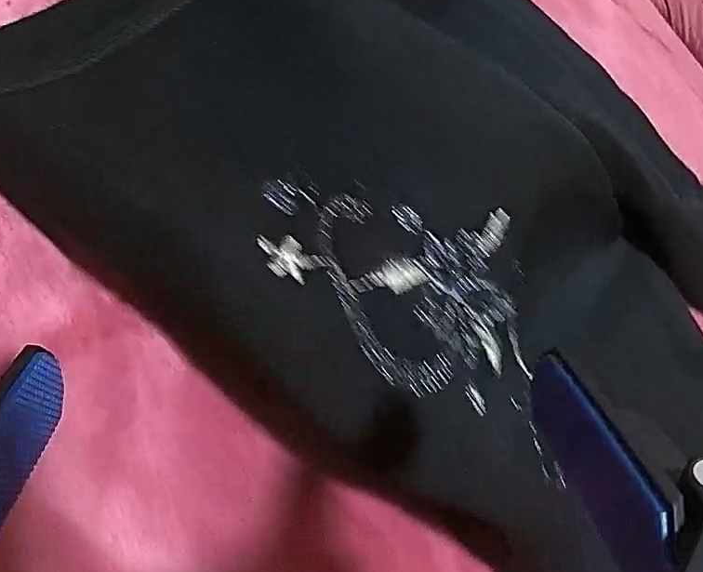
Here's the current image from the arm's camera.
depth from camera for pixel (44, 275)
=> It's roughly 5.1 inches from the lens.
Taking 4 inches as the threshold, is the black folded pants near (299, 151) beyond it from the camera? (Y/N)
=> Y
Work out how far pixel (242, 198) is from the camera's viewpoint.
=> Looks like 6.0 inches.
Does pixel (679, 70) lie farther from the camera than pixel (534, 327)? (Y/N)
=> Y
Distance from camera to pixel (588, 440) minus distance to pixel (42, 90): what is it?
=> Just about -1.4 inches.
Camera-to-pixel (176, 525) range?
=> Maybe 4.9 inches.
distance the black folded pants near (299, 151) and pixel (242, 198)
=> I'd say 1.1 inches.
